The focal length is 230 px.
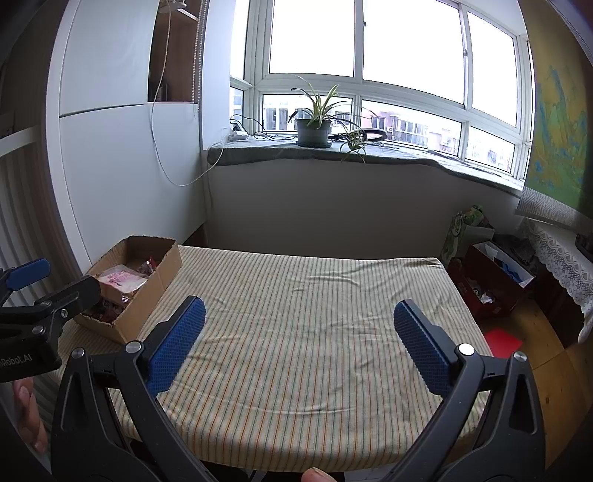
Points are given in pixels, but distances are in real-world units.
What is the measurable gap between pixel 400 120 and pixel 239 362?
1.655m

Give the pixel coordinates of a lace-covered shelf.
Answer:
[560,252]

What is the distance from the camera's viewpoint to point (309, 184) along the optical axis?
84.6 centimetres

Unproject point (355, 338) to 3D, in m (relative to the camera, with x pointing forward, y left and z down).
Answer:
(0.321, -0.090, 0.162)

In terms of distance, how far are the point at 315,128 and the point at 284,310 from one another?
704mm

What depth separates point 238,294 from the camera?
40.3cm

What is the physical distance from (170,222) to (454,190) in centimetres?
110.9

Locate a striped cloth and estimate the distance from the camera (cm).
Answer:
(297, 319), 35.9 cm

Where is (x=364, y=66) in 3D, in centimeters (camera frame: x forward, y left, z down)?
(120.6, -45.5, -114.4)

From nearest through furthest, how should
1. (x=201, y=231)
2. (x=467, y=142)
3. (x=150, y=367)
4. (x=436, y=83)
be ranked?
(x=150, y=367), (x=201, y=231), (x=436, y=83), (x=467, y=142)

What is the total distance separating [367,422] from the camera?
0.644 ft

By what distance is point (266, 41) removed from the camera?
1.139m

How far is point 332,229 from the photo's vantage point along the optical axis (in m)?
0.916

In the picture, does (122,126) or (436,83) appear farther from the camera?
(436,83)

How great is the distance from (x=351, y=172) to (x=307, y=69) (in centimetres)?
100.8

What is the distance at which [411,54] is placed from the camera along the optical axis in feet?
3.596

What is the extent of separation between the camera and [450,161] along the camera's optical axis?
1034 millimetres

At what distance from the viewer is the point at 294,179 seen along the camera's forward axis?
2.766 ft

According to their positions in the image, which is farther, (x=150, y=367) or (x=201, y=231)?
(x=201, y=231)

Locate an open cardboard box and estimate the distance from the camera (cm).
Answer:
[163,274], 37.8 cm
